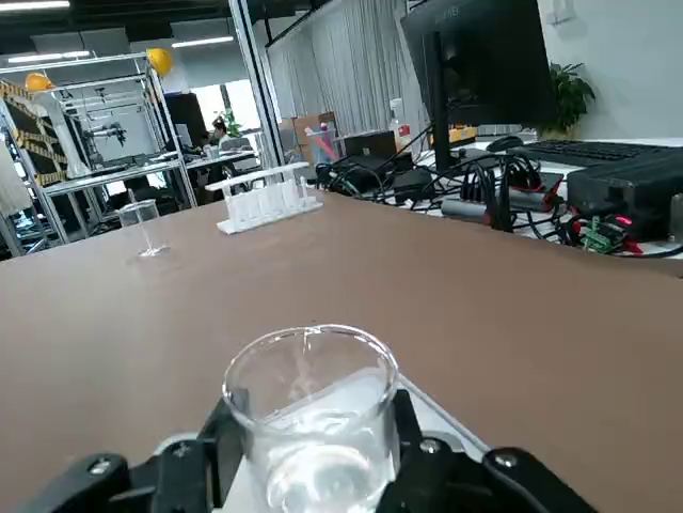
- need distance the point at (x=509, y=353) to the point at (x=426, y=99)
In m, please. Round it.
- 0.97 meters
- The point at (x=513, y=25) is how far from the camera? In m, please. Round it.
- 0.80 meters
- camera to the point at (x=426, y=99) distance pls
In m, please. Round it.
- 1.13 meters
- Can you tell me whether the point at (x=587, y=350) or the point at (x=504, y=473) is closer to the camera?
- The point at (x=504, y=473)
